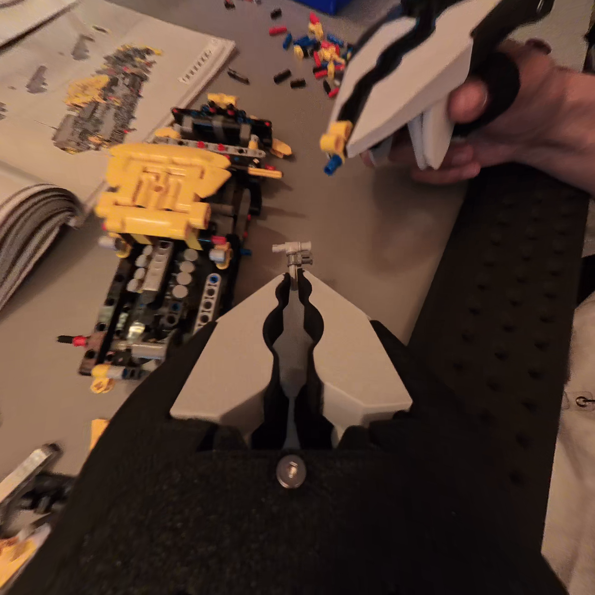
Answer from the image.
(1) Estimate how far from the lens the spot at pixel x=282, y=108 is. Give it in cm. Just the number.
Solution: 26.1
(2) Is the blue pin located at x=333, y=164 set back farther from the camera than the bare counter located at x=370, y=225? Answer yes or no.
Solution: no
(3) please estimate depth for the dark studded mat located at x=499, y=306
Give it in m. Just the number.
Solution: 0.178
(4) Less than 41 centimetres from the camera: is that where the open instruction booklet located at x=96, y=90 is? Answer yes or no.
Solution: yes
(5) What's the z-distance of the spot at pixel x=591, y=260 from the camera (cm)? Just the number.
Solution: 25.5
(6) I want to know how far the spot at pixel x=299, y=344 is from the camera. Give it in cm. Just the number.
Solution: 17.9
